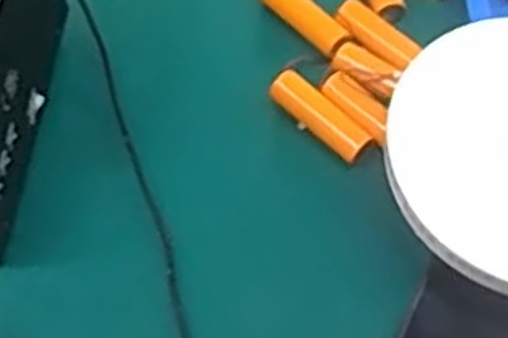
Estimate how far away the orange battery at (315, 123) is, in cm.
58.9
